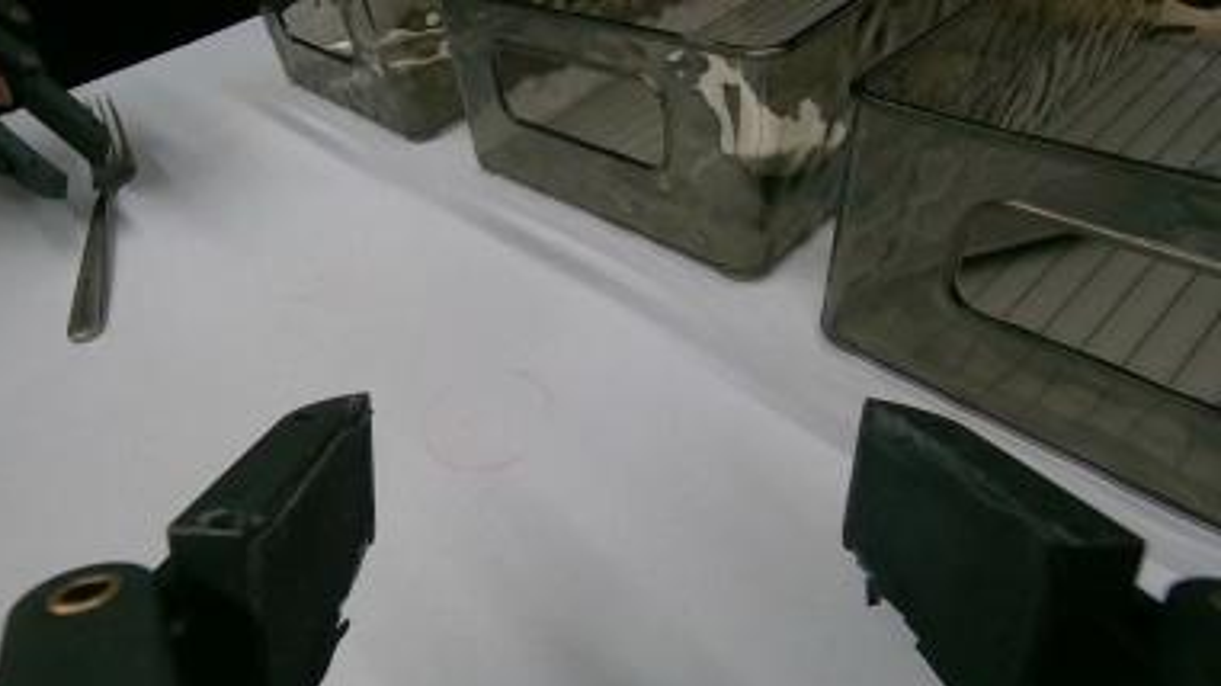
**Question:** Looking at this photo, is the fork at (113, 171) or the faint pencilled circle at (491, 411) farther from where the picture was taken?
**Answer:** fork

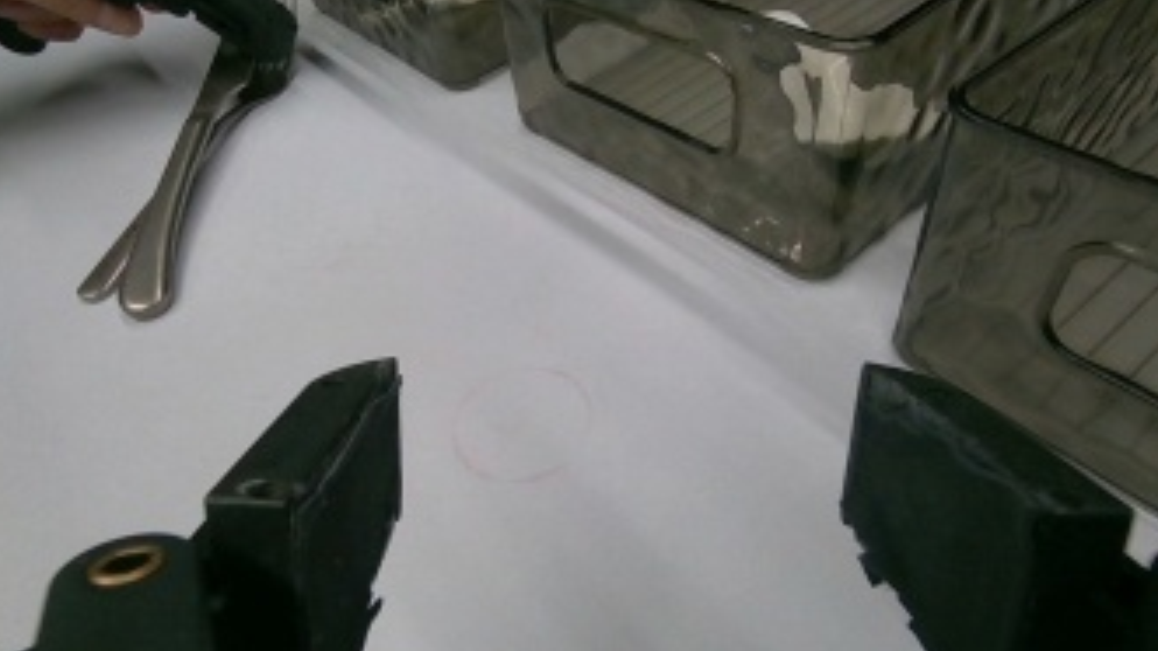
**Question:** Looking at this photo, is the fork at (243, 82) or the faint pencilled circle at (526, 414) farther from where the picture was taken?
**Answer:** fork

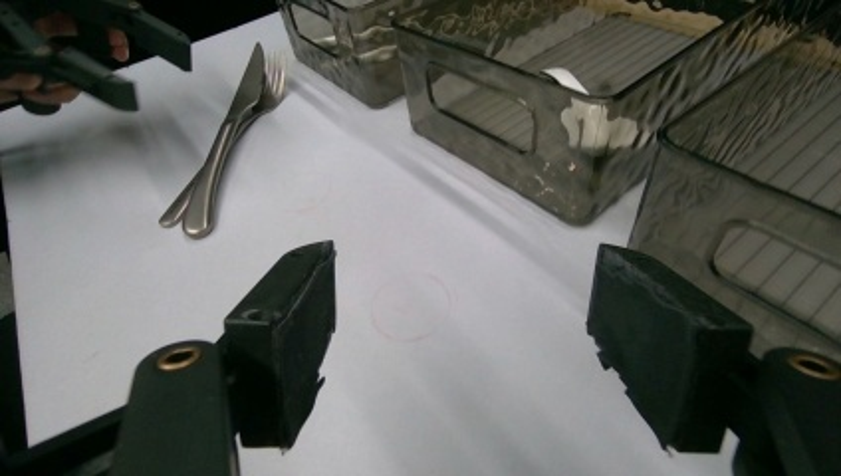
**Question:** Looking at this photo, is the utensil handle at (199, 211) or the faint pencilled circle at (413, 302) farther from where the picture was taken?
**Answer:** utensil handle

